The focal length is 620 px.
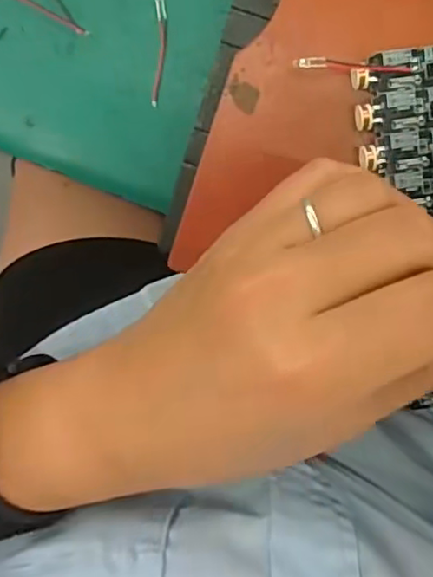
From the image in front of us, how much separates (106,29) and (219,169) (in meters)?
0.087

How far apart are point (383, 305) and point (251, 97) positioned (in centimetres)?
11.5

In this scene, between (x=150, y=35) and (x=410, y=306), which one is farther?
(x=150, y=35)

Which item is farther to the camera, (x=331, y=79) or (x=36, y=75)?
(x=36, y=75)

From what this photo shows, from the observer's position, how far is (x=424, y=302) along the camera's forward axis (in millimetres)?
153

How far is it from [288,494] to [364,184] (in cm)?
13.1

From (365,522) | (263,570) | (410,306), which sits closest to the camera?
(410,306)

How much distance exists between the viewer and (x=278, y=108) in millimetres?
235

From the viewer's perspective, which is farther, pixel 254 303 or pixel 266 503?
pixel 266 503

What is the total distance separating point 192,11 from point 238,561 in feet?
0.706

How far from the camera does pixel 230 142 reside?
23.8 cm

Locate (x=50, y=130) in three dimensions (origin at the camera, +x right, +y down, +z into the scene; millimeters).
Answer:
(-75, -72, 275)

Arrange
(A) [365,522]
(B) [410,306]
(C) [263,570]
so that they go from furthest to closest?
(A) [365,522] → (C) [263,570] → (B) [410,306]

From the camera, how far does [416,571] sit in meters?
0.240

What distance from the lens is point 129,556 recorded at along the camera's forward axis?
8.76 inches

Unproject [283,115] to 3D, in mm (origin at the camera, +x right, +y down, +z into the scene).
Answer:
(26, -69, 236)

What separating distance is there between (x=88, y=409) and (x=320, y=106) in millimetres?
139

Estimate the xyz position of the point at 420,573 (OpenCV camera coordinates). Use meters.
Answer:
(0.074, 0.101, 0.240)

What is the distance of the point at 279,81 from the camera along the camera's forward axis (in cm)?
23.2

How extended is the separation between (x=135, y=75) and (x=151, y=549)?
0.186 meters

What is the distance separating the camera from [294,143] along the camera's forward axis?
240mm

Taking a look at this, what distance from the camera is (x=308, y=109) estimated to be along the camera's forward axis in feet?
0.772

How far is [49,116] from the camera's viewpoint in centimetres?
27.4
